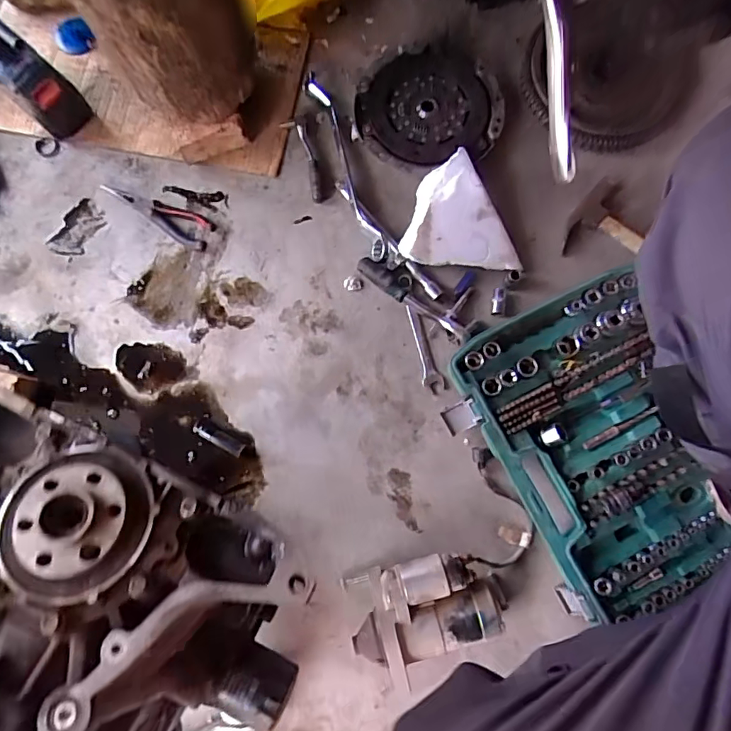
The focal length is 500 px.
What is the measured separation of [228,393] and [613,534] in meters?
0.576

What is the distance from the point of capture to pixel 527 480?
66.6cm

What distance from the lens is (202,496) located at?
345 mm

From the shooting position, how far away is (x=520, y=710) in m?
0.354

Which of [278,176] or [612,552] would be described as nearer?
[612,552]

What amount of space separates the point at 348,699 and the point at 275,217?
0.711m

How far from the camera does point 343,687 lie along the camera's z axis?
684 millimetres

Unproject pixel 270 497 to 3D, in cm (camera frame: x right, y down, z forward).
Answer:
(-13.6, 18.9, 71.9)

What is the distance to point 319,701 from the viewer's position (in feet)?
2.231

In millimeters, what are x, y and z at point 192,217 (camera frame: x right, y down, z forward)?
(-273, -233, 794)

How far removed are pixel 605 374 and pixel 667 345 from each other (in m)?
0.299

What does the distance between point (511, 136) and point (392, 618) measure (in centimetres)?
74.0

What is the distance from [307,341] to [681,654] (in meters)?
0.569

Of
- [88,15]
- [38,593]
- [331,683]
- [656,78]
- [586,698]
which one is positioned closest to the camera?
[38,593]

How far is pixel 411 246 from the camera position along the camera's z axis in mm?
743

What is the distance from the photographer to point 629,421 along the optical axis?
2.329ft

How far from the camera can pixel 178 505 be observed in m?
0.346

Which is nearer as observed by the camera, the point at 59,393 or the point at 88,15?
the point at 88,15

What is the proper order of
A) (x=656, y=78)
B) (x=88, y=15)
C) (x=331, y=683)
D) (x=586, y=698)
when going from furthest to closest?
(x=656, y=78), (x=331, y=683), (x=88, y=15), (x=586, y=698)

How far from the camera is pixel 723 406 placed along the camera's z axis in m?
0.430

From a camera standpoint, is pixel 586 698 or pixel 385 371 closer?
pixel 586 698

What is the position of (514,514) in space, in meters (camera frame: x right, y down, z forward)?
(0.212, 0.212, 0.717)

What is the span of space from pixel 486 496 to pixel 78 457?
1.782ft
